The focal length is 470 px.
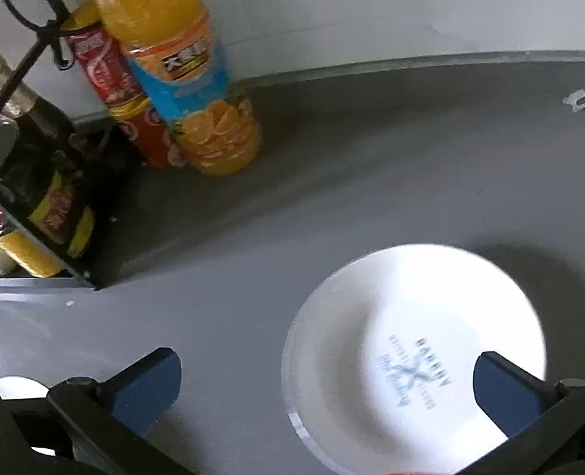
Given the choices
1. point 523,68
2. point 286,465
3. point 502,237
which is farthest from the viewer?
point 523,68

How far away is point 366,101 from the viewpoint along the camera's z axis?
1.513ft

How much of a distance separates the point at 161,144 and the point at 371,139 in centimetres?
21.7

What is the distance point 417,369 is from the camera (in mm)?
318

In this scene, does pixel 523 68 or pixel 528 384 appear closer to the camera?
pixel 528 384

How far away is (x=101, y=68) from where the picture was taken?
403 mm

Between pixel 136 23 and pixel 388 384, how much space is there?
13.07 inches

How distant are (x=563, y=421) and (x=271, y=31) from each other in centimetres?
42.6

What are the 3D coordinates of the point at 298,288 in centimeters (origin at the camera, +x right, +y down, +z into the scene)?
(0.5, 4.2, 38.9)

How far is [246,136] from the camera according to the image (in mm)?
460

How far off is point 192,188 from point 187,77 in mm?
138

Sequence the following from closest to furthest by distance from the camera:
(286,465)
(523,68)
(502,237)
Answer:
(286,465)
(502,237)
(523,68)

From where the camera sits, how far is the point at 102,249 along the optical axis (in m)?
0.48

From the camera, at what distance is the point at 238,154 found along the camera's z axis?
46.5 centimetres

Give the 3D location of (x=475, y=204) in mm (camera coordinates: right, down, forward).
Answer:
(159, -30, 391)

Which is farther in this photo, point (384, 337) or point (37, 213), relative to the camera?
point (37, 213)

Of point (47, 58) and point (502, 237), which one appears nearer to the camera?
point (502, 237)

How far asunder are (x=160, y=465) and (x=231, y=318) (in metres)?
0.33

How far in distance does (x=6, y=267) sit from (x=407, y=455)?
1.552 feet

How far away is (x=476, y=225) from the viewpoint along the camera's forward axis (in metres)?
0.38

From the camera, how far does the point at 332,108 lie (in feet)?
1.55

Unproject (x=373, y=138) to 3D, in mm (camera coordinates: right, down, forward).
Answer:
(81, -100, 465)

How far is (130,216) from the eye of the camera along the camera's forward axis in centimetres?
49.4
